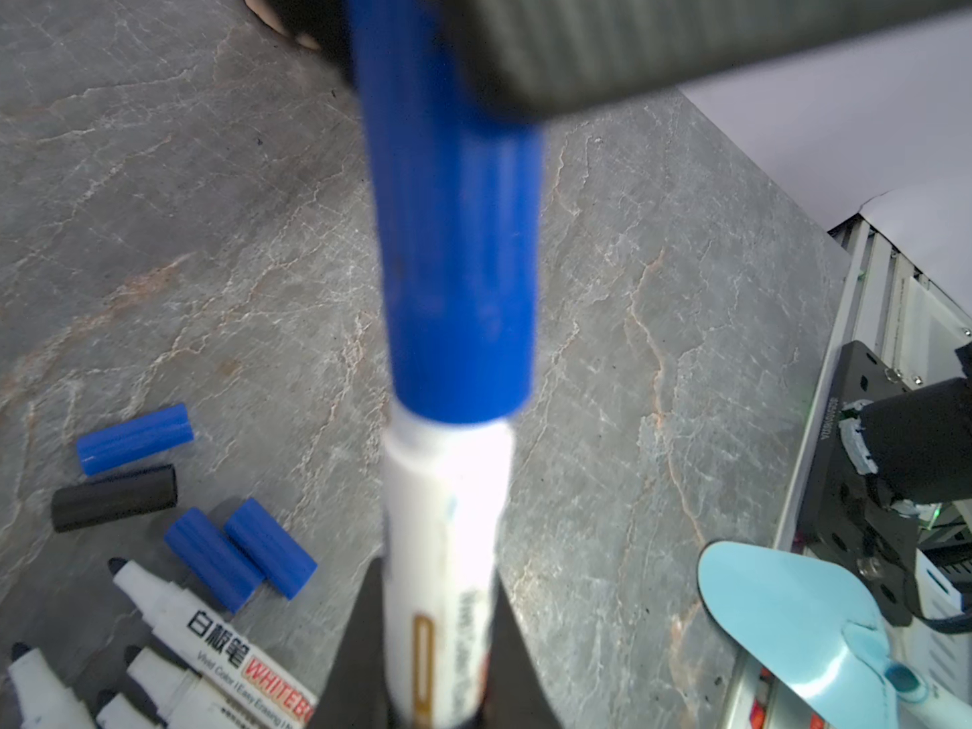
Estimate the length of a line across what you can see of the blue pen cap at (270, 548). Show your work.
Actual span ≈ 3.3 cm
Opposite edges: (235, 512), (304, 583)
Apparent span = √((304 − 235)² + (583 − 512)²) = 99 px
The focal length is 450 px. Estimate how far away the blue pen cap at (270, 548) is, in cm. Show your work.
Depth = focal length × actual span / apparent span = 450 × 3.3 / 99 = 15.0 cm
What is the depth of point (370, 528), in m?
0.182
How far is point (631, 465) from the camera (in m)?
0.240
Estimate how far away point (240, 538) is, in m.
0.157
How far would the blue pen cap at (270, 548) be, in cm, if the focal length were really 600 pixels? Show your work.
Depth = focal length × actual span / apparent span = 600 × 3.3 / 99 = 20.0 cm
